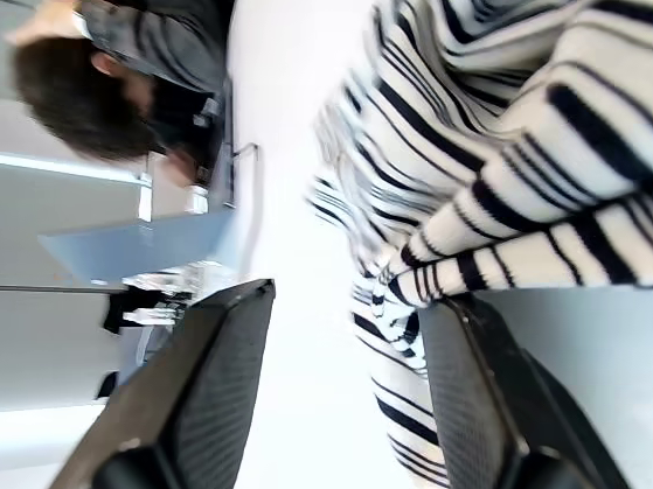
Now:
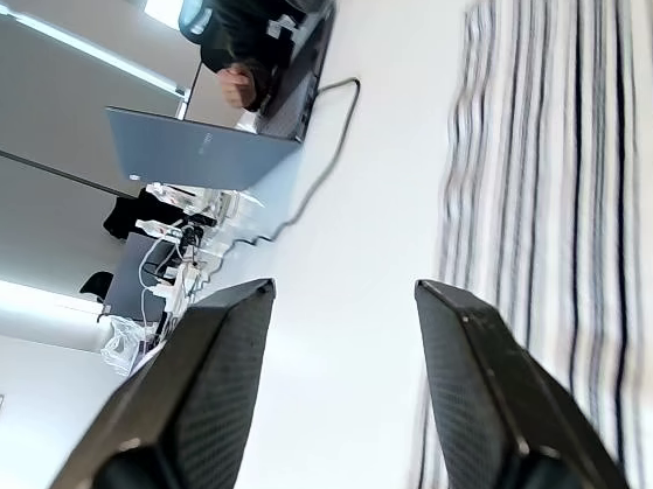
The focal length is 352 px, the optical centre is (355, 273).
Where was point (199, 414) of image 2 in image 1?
on the gripper
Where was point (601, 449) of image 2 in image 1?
on the gripper
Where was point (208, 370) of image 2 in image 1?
on the gripper
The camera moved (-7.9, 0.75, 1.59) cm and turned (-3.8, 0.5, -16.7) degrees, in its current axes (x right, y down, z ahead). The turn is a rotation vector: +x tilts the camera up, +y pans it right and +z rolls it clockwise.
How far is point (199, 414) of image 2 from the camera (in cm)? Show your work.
Same point in image 1: it moves with the camera, so can't triangulate
Depth: about 5.9 cm
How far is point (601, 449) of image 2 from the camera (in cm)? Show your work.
Same point in image 1: it moves with the camera, so can't triangulate
Depth: about 5.2 cm
